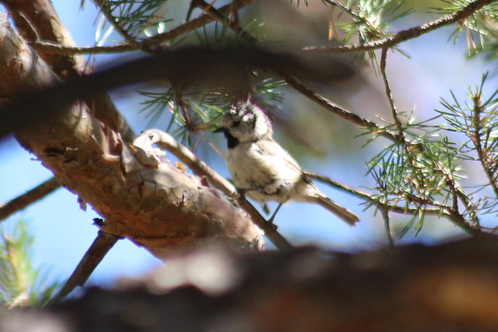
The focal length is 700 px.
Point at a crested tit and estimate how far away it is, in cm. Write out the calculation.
Pixel: (268, 162)
Opposite edges: (223, 119), (353, 225)
Apparent size = √((353 - 223)² + (225 - 119)²) = 168 px
True size ≈ 11.8 cm
Depth = focal length · true size / apparent size = 700 · 11.8 / 168 = 49.2 cm
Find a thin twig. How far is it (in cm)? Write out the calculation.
Pixel: (210, 179)
Opposite edges: (145, 130), (291, 246)
Apparent size = √((291 - 145)² + (246 - 130)²) = 186 px
True size ≈ 10.6 cm
Depth = focal length · true size / apparent size = 700 · 10.6 / 186 = 39.9 cm
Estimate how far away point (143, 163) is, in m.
0.32
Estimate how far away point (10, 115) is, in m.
0.23
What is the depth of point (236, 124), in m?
0.50
